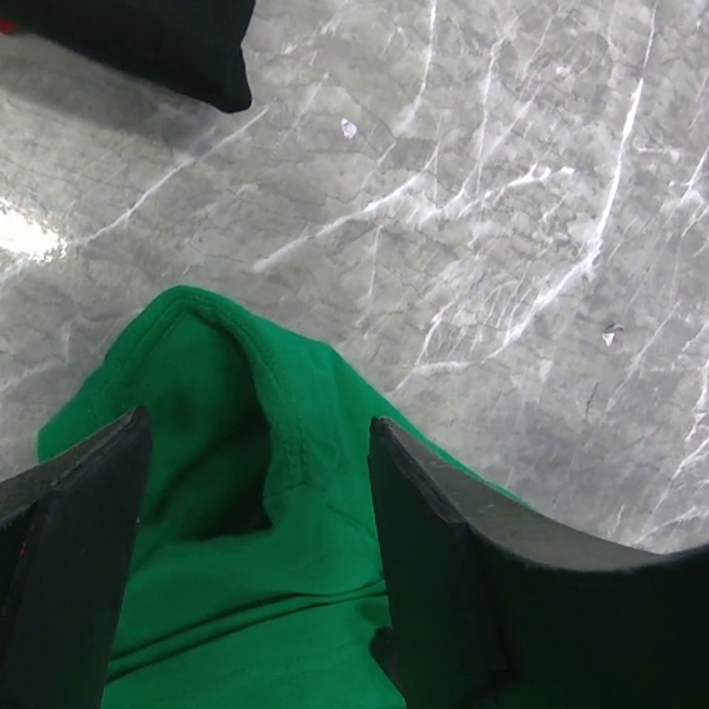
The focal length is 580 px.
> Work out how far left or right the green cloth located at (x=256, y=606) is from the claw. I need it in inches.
0.1 in left.
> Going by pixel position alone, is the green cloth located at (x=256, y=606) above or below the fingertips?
Below.
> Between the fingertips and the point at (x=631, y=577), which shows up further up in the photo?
The fingertips.
